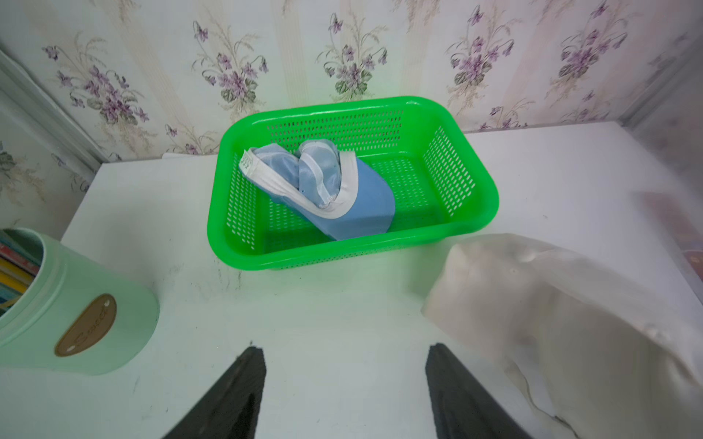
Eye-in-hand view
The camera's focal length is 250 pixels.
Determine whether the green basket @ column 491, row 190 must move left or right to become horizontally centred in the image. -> left
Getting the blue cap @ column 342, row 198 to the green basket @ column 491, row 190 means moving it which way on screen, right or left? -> right
